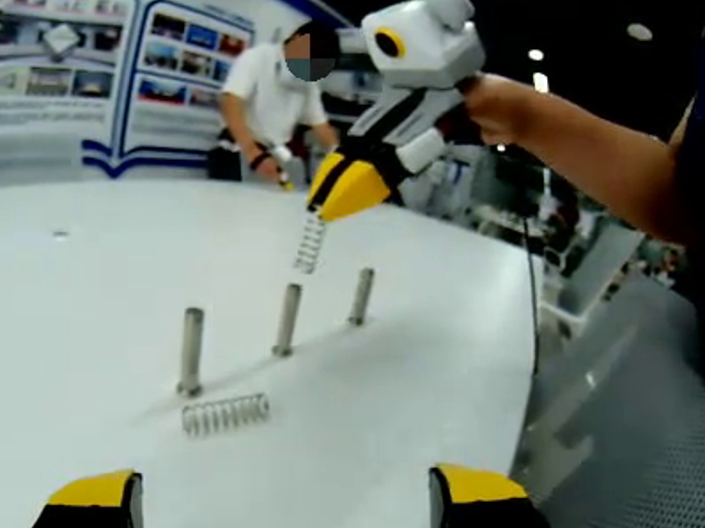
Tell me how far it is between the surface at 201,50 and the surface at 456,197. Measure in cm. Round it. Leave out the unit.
251
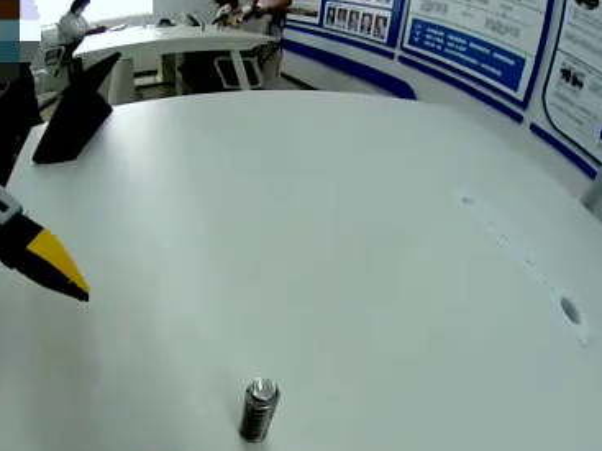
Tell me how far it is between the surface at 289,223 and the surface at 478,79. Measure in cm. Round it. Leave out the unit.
230
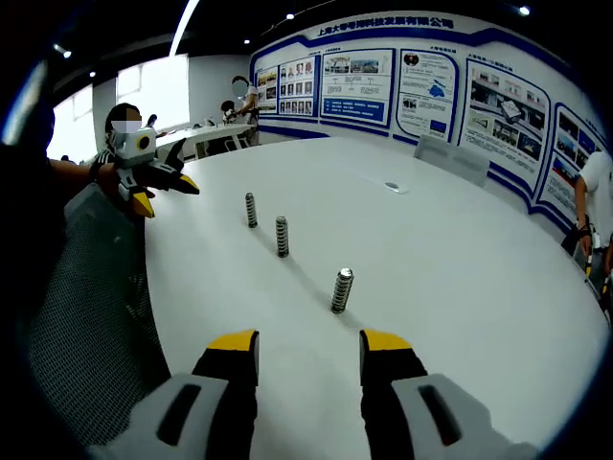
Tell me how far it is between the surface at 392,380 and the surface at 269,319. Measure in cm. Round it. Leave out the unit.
16
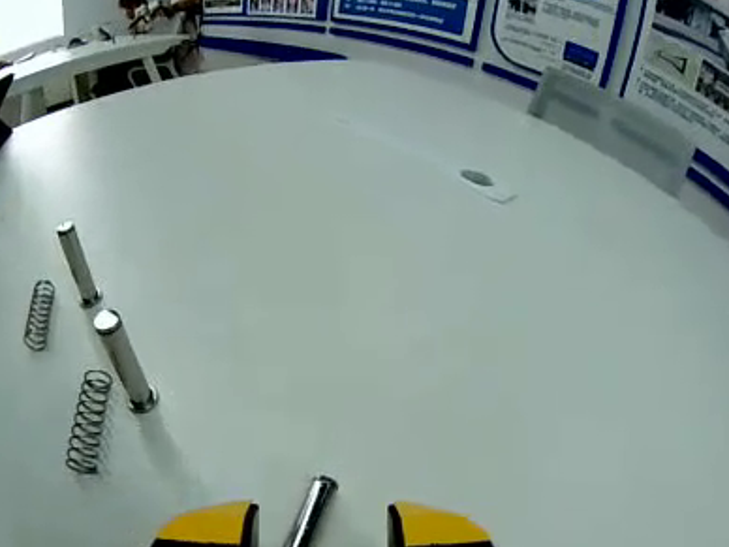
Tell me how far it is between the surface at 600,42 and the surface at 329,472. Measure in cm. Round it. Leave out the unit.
213
